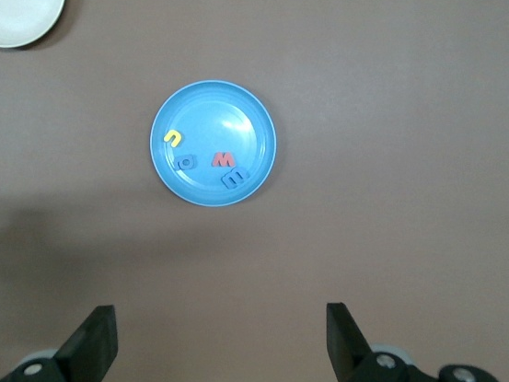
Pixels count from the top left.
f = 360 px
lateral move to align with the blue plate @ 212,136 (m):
left 0.040
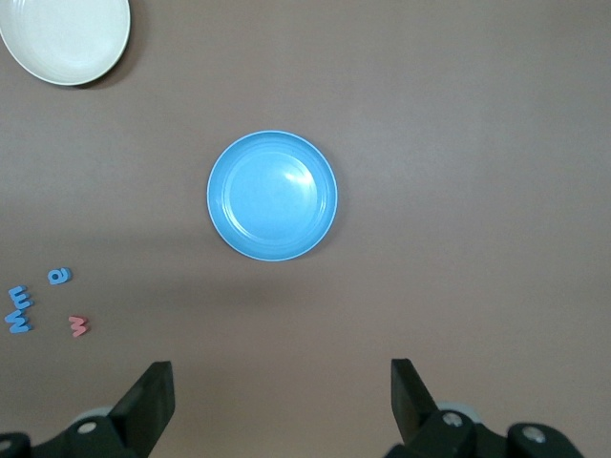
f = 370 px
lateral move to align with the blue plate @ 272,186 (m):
left 0.040
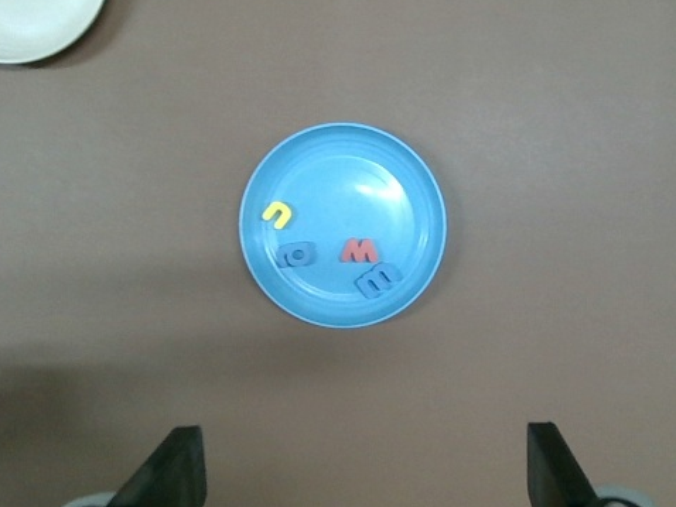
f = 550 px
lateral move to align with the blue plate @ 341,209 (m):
left 0.047
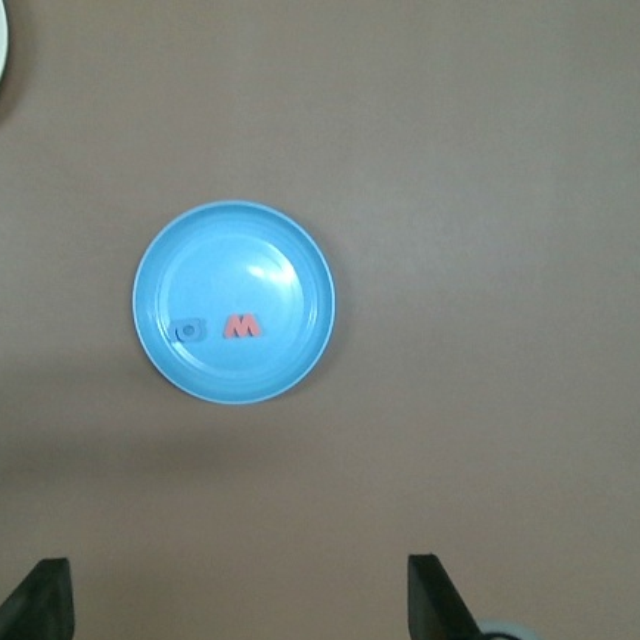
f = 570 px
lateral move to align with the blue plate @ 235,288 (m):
left 0.029
